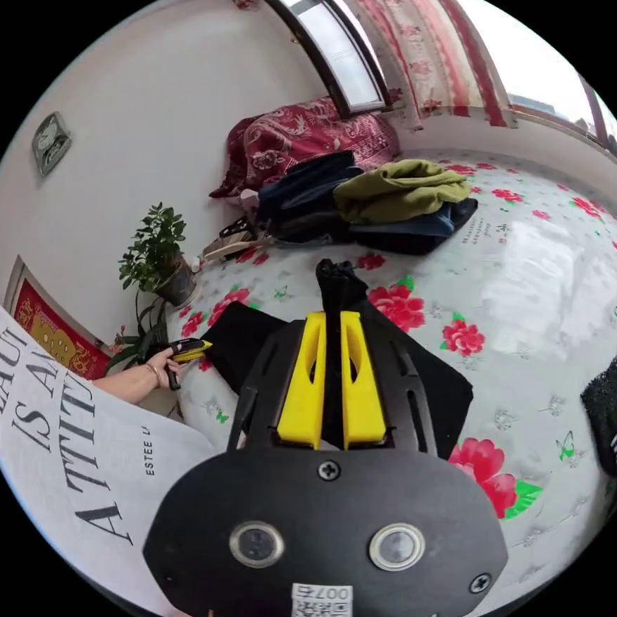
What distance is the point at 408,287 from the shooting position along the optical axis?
465 mm

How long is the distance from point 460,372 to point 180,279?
116.8 cm

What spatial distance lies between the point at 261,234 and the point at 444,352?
3.517 ft

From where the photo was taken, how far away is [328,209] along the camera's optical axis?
67.4 centimetres

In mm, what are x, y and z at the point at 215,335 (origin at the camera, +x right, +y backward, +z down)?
(-326, -652, 91)

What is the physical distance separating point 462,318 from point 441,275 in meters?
0.143

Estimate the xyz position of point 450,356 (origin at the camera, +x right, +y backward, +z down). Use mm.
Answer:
(272, -313, 90)

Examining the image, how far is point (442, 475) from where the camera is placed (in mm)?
35

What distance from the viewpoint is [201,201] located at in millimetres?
1211

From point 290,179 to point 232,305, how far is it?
522mm

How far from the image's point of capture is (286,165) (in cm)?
96.8

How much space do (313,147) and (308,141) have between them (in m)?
0.056

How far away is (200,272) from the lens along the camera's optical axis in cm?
122.1

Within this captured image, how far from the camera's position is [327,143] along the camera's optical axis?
1.017 m

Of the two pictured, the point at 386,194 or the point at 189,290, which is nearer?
the point at 386,194

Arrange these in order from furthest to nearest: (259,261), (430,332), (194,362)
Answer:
(259,261) > (194,362) > (430,332)

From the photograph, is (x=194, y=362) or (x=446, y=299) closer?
(x=446, y=299)

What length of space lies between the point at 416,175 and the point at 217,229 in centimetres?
136.8

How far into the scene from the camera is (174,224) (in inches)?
30.13

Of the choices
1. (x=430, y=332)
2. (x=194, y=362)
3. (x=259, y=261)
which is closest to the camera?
(x=430, y=332)

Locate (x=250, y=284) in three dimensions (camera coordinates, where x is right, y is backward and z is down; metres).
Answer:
(-0.239, -0.796, -0.098)

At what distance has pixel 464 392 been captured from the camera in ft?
0.840

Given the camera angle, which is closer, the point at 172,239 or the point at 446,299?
the point at 446,299
